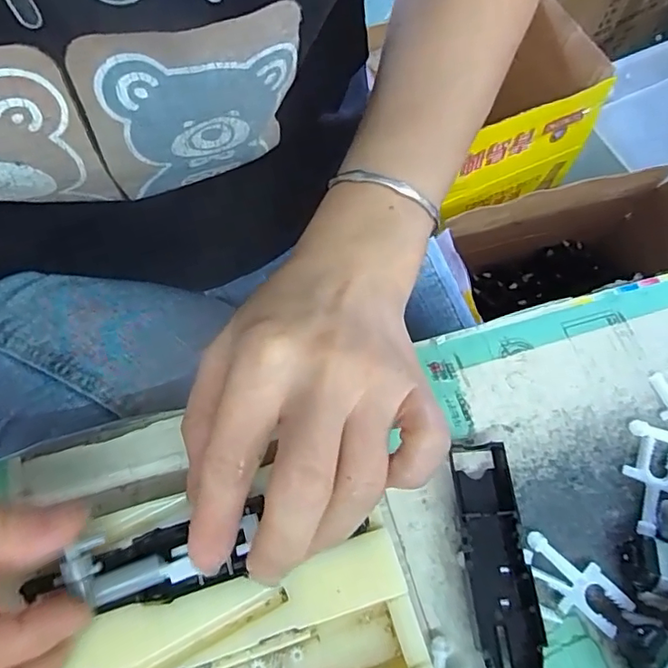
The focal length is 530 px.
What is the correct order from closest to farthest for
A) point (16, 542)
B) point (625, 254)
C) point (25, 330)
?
point (16, 542)
point (25, 330)
point (625, 254)

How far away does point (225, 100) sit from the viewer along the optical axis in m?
0.197

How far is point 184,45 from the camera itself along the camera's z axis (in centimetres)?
17.1

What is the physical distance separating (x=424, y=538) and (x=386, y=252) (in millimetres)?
115

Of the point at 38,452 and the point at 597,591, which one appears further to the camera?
the point at 38,452

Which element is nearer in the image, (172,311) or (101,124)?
(101,124)

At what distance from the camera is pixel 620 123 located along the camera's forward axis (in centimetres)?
82.3

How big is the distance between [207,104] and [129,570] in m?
0.167

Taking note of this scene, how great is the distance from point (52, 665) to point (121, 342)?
0.500 ft

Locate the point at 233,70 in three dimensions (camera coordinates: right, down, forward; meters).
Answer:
(-0.035, -0.092, 0.186)

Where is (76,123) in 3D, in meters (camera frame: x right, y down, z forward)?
(-0.090, -0.073, 0.185)

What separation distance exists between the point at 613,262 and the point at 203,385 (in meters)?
0.698

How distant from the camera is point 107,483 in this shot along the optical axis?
0.218 m

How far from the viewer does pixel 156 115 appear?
0.190 meters

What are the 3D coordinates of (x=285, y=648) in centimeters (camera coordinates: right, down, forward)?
(-1.7, 10.7, 18.1)

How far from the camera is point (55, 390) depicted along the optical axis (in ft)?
0.875

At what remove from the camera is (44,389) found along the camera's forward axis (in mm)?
269

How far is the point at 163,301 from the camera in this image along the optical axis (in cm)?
30.0

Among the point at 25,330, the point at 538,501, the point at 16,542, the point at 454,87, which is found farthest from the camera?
the point at 25,330

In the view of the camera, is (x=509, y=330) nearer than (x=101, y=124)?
No

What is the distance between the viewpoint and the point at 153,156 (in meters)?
0.207

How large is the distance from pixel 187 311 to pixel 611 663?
0.253 meters

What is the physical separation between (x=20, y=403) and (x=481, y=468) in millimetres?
230
